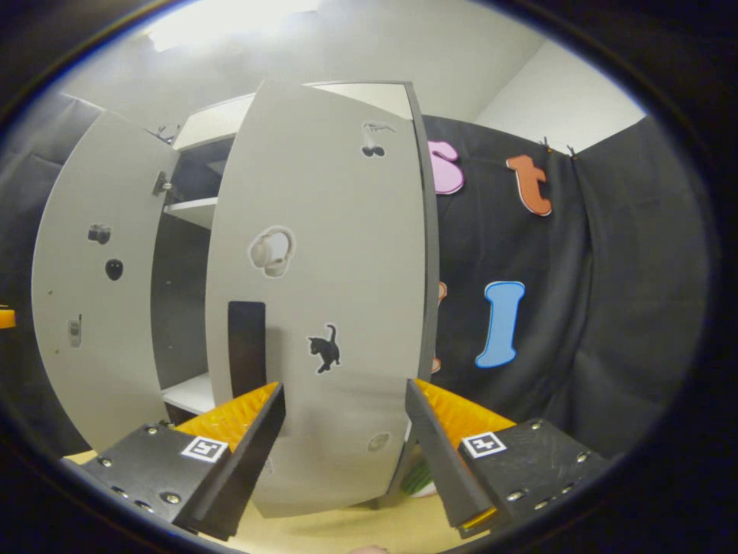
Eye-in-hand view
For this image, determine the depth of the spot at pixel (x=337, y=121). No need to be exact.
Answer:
Roughly 263 millimetres
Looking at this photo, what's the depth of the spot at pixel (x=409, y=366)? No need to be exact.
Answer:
Roughly 308 millimetres
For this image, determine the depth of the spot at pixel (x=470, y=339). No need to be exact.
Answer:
Roughly 697 millimetres
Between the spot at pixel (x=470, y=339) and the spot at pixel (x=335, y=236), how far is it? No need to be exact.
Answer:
Roughly 620 millimetres
